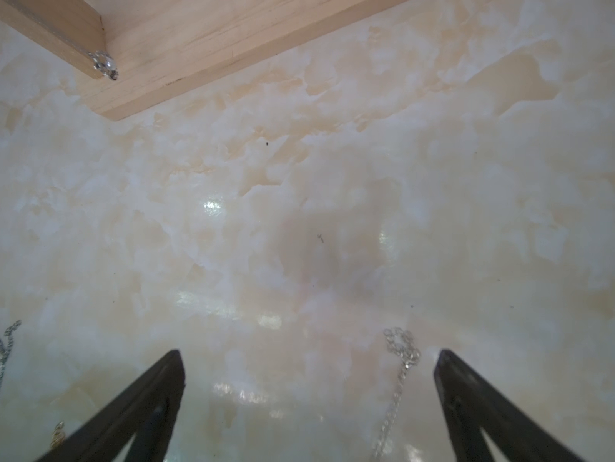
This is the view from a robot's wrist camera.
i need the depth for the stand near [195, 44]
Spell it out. sixteen centimetres
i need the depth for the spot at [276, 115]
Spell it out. sixteen centimetres
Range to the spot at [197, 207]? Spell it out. seventeen centimetres
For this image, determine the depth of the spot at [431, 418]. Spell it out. fourteen centimetres
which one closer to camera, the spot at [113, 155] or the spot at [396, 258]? the spot at [396, 258]
